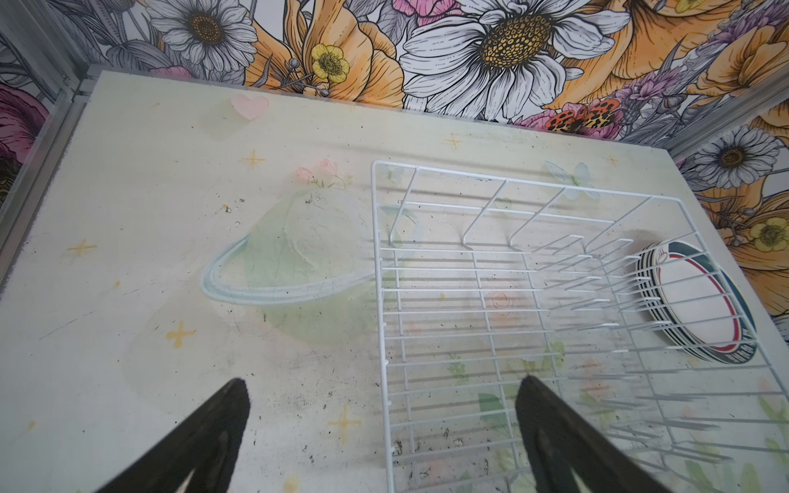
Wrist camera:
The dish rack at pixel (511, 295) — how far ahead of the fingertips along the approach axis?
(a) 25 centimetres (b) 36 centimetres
(a)
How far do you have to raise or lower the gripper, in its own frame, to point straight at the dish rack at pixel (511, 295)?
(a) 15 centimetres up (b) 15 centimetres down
(b)
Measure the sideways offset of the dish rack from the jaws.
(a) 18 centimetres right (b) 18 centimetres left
(a)
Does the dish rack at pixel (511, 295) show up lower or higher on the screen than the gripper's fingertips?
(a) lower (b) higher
(b)
